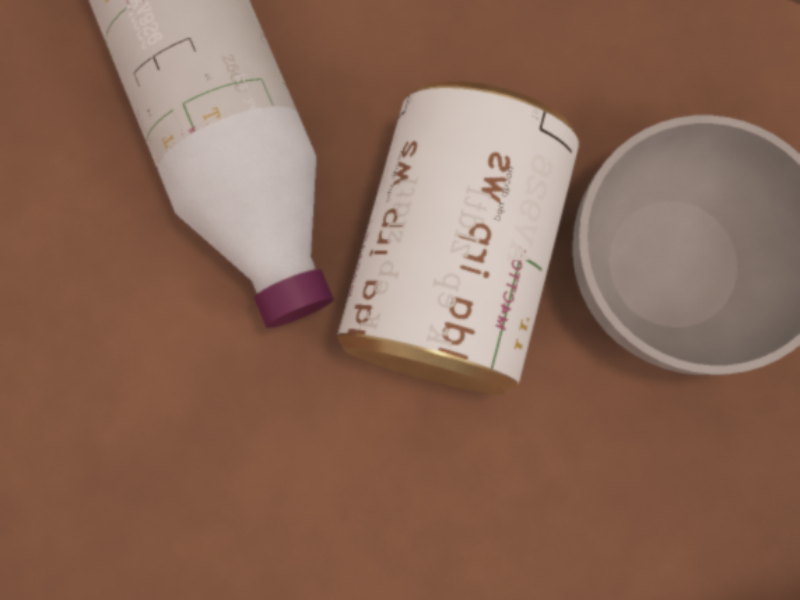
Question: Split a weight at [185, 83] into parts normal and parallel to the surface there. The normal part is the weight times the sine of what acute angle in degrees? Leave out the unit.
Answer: 77

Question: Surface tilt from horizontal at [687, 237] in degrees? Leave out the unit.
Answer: 0

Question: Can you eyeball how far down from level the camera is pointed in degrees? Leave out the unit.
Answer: 81

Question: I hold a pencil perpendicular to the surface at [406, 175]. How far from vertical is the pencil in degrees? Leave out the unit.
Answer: 48

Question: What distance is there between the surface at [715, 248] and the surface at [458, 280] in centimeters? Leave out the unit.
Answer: 14

